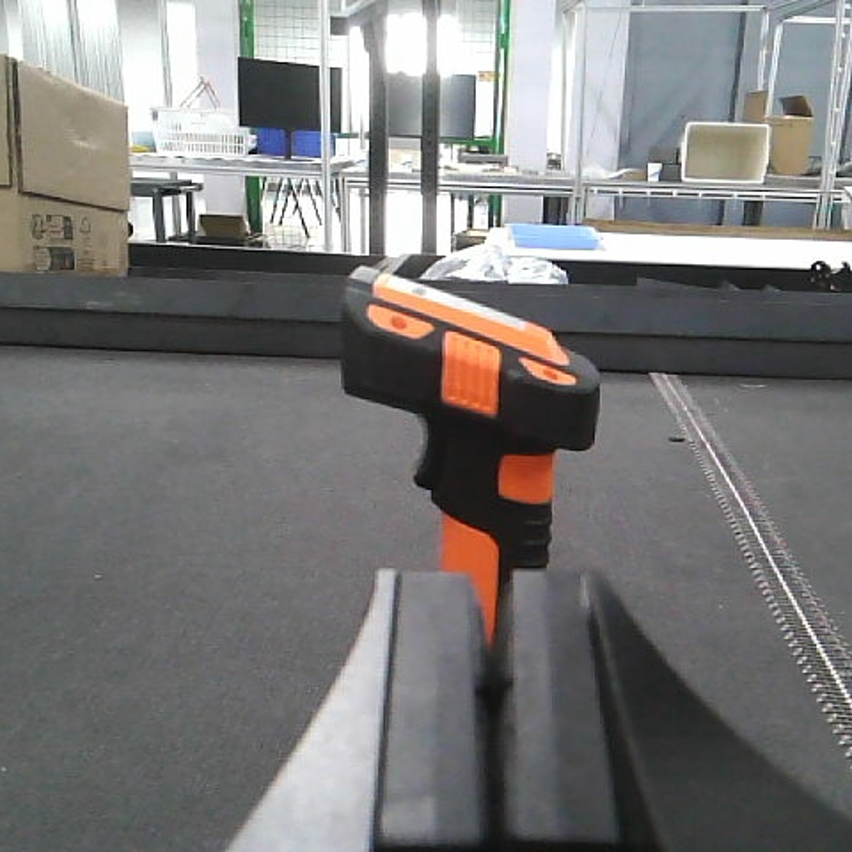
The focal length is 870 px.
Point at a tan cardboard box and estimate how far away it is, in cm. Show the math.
Location: (25, 173)
Opposite edges: (25, 66), (25, 270)
Size in the image = 270 - 66 = 204 px
Physical size ≈ 21.1 cm
Depth = focal length · physical size / size in the image = 870 · 21.1 / 204 = 90.0 cm
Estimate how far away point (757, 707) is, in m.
0.39
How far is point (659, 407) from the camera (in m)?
0.79
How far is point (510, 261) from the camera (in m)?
1.71
